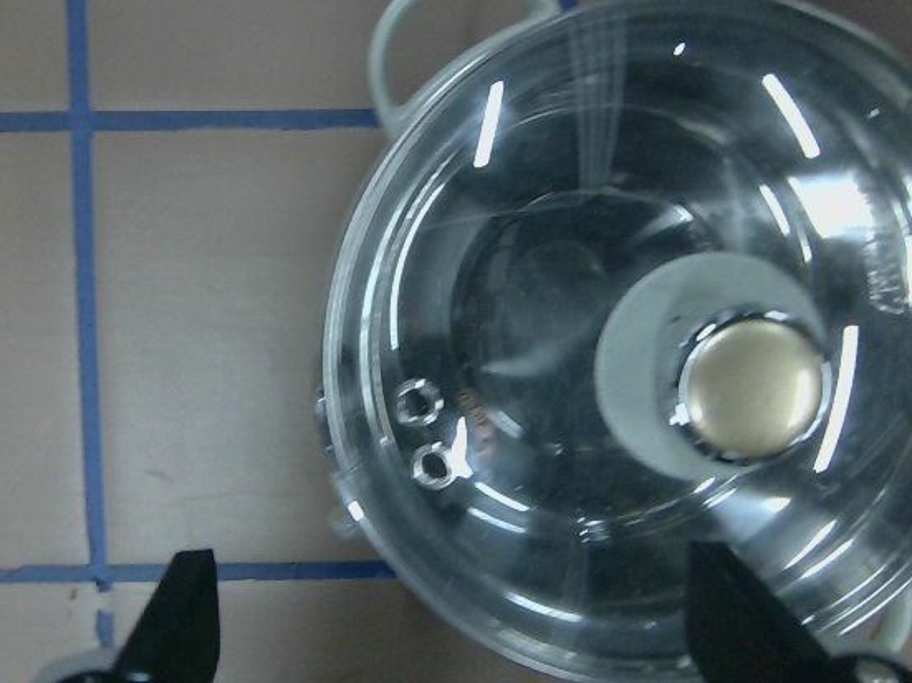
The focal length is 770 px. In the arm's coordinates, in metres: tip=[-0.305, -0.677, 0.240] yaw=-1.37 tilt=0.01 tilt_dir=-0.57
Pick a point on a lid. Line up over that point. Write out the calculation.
Lid: at (619, 343)
Going straight down, the gripper lands at: (415, 392)
Error right in the image ≈ 0.056 m
Error up in the image ≈ 0.035 m
Image right, in the arm's axes = (cos(yaw), sin(yaw)) = (cos(-1.37), sin(-1.37)) = (0.199, -0.980)
Image up, in the arm's axes = (-sin(yaw), cos(yaw)) = (0.980, 0.199)
Move = error right · image right + error up · image up = 0.056 · (0.199, -0.980) + 0.035 · (0.980, 0.199) = (0.045, -0.048) m
Target = tip + move = (-0.305, -0.677) + (0.045, -0.048) = (-0.260, -0.725) m
Length of the move = √(0.045² + (-0.048)²) = 0.066 m
Lined up already (within 0.02 m)? 0.066 ≥ 0.02, so no
